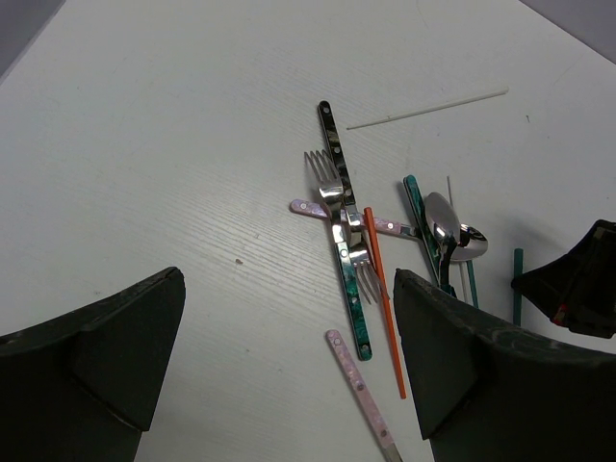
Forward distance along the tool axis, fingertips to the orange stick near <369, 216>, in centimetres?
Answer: About 17.0cm
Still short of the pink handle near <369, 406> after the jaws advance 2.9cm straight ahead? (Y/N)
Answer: N
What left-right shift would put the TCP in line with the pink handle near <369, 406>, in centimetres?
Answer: 6.8cm right
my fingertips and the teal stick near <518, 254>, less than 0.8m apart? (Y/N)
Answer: Y
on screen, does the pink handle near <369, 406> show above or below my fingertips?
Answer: Below
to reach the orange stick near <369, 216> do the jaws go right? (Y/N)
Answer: Y
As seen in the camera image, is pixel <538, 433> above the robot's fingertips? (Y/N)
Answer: N
